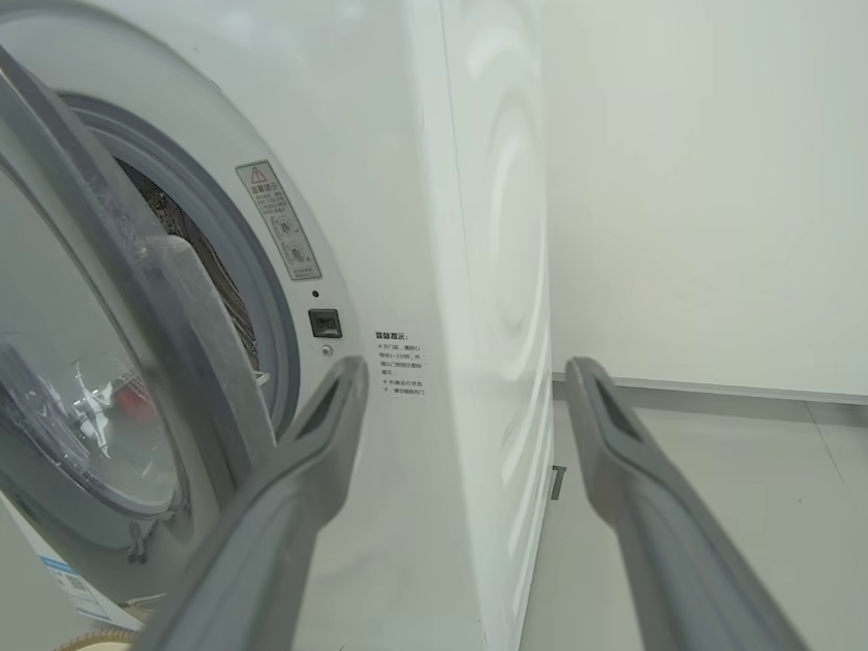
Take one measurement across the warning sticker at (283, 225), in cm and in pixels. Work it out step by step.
Actual size ≈ 7.7 cm
Opposite edges: (251, 163), (311, 280)
Size in the image = sqrt((311 - 251)^2 + (280 - 163)^2) = 131 px
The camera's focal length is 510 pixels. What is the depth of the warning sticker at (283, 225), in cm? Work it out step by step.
Distance = focal length * actual size / size in the image = 510 * 7.7 / 131 = 30.0 cm
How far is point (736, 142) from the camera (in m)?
0.69
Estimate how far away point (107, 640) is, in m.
0.49
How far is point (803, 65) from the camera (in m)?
0.63
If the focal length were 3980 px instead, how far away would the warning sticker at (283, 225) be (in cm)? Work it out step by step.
Distance = focal length * actual size / size in the image = 3980 * 7.7 / 131 = 233.9 cm
